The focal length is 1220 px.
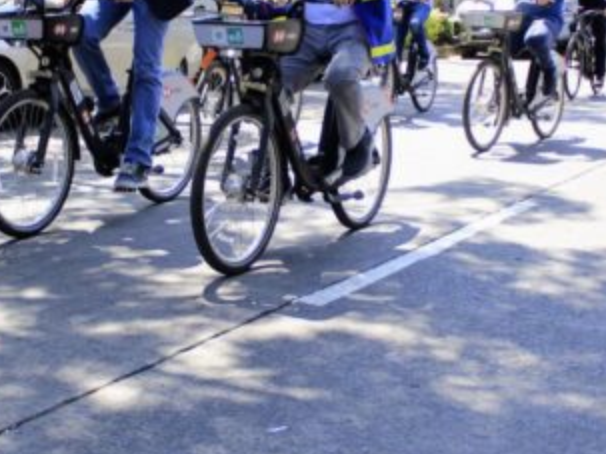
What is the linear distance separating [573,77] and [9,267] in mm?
12561

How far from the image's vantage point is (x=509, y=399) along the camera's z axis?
4.36 m

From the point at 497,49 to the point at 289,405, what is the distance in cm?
653

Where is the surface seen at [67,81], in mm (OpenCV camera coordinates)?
(-1269, -785, 6551)

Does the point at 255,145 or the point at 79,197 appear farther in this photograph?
the point at 79,197

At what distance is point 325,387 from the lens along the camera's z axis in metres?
4.41

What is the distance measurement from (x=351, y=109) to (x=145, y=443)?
290 centimetres

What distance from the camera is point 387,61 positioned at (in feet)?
29.7

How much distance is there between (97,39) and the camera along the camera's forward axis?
22.6 feet

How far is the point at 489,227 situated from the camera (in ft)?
23.6

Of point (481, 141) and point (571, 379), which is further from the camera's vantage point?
point (481, 141)

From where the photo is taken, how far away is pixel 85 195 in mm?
7801

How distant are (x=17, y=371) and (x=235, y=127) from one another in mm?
1733

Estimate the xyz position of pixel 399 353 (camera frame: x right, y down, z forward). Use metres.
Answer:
(0.37, 0.49, 4.81)

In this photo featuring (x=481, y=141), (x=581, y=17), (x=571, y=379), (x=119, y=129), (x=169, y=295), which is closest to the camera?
(x=571, y=379)

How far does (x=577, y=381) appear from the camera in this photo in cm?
457

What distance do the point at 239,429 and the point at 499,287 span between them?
2.21 meters

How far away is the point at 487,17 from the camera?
31.8 feet

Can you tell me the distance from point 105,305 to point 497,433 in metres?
2.01

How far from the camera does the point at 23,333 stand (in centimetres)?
493

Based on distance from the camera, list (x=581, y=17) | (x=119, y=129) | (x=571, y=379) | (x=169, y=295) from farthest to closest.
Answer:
(x=581, y=17) > (x=119, y=129) > (x=169, y=295) > (x=571, y=379)

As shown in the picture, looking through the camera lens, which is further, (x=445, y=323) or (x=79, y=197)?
(x=79, y=197)

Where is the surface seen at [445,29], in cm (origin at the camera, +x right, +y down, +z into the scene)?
(282, -392, 2411)
